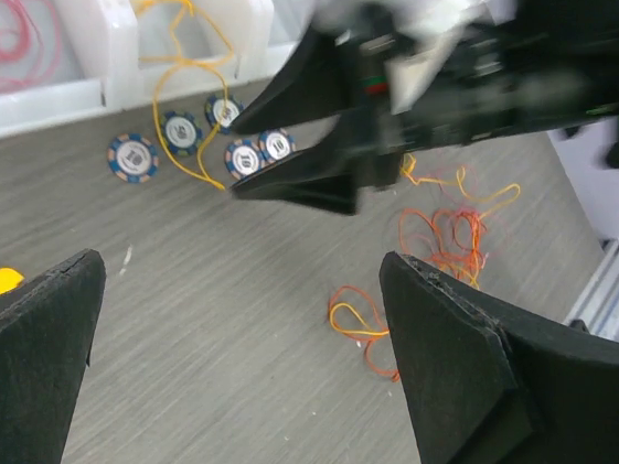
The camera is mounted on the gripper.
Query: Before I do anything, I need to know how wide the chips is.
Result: 4.0 centimeters.
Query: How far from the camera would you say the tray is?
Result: 31.0 centimeters.
